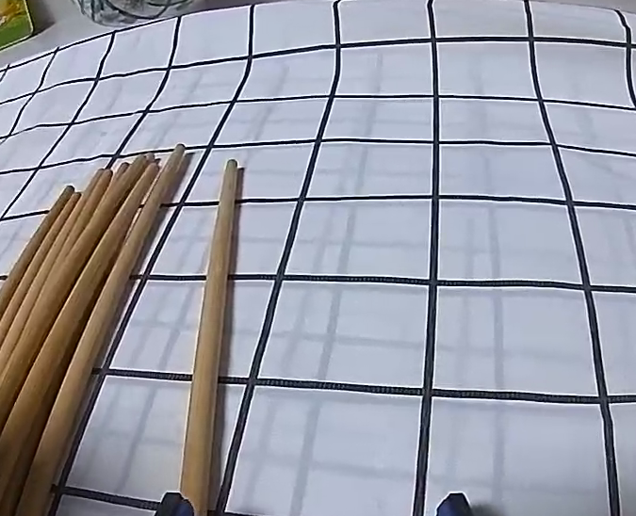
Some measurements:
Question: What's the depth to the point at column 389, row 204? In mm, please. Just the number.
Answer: 199

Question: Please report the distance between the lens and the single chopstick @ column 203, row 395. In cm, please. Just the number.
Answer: 14.9

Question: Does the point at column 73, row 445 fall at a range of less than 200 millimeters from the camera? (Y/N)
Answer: Y.

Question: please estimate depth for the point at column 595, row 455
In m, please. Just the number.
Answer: 0.122

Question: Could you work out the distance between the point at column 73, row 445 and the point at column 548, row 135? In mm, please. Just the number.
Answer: 207

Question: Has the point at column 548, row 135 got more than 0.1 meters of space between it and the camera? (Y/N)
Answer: Y.

